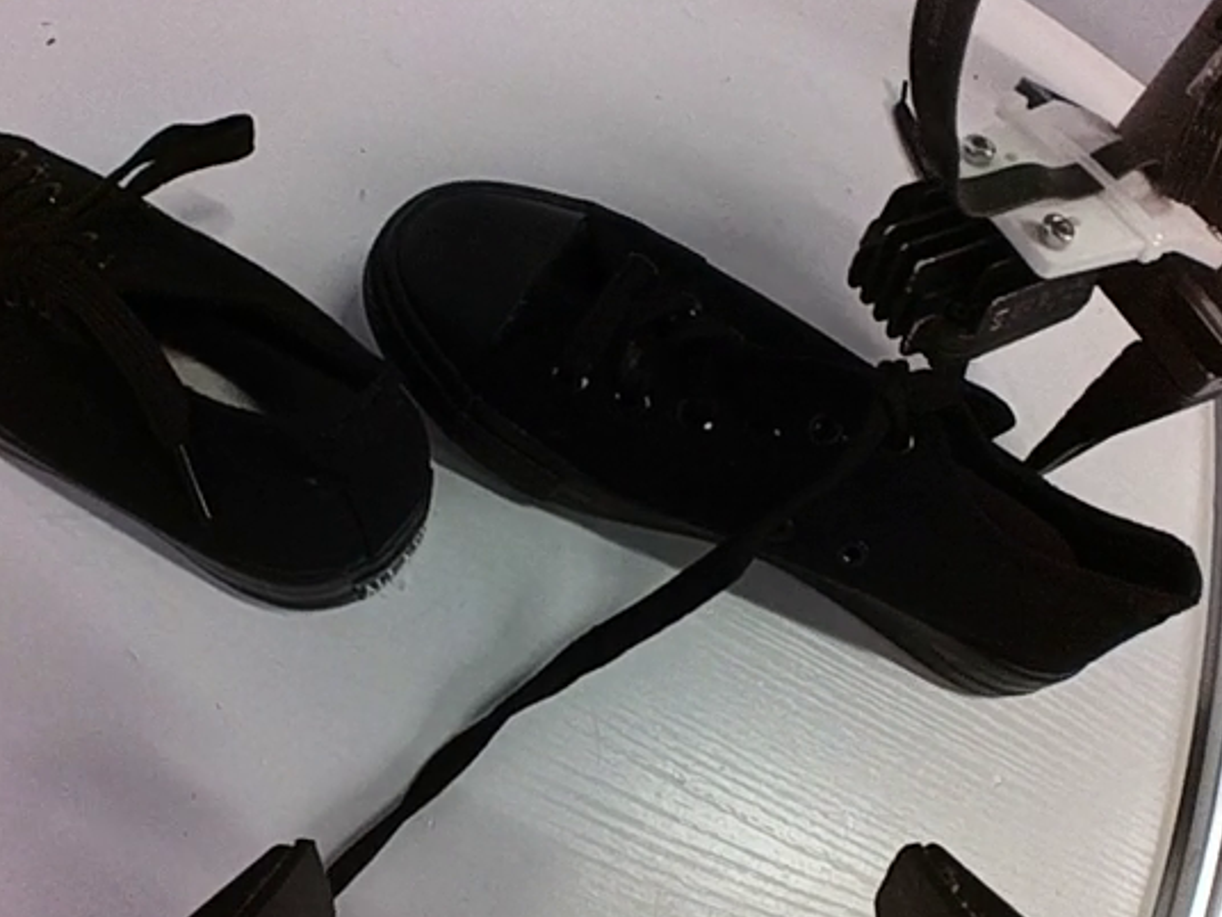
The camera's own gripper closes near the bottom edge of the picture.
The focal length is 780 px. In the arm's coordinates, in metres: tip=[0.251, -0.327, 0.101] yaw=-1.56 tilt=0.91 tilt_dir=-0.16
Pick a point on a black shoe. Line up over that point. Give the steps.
Black shoe: at (580, 350)
Spot straight below the gripper: (536, 864)
Gap right in the picture: about 0.001 m
Gap up in the picture: about 0.119 m
Picture right, in the arm's axes = (cos(yaw), sin(yaw)) = (cos(-1.56), sin(-1.56)) = (0.011, -1.000)
Picture up, in the arm's axes = (-sin(yaw), cos(yaw)) = (1.000, 0.011)
Move = gap right * picture right + gap up * picture up = 0.001 * (0.011, -1.000) + 0.119 * (1.000, 0.011) = (0.119, 0.000) m
Goal = tip + move = (0.251, -0.327) + (0.119, 0.000) = (0.370, -0.327) m
Length of the move = sqrt(0.119^2 + 0.000^2) = 0.119 m
Lined up to begin with (within 0.02 m)? 0.119 >= 0.02, so no
